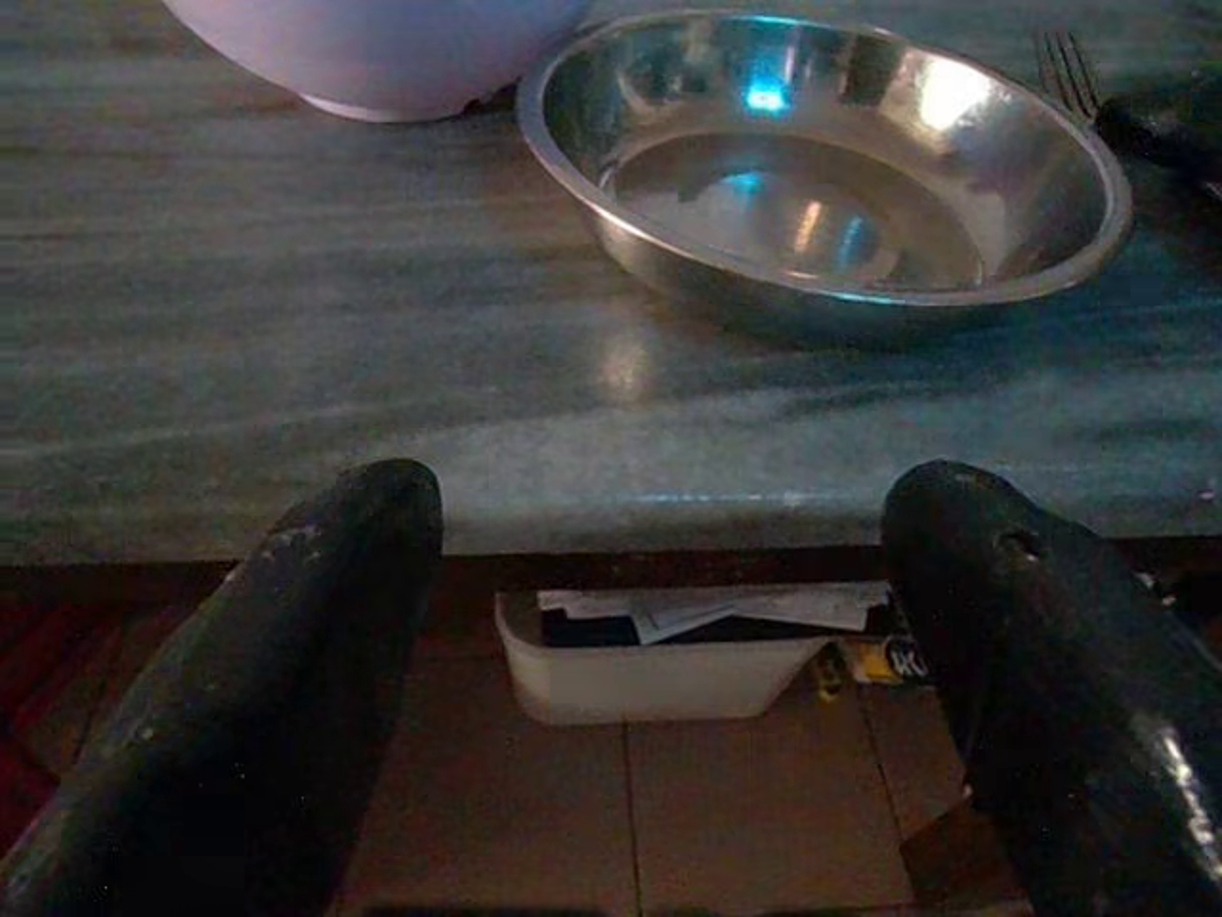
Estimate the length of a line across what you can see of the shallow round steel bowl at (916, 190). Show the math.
Actual span ≈ 14.1 cm
Opposite edges: (529, 141), (1129, 217)
Apparent span = √((1129 - 529)² + (217 - 141)²) = 605 px
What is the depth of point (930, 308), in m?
0.155
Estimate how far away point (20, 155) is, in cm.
20.8
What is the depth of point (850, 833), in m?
0.786
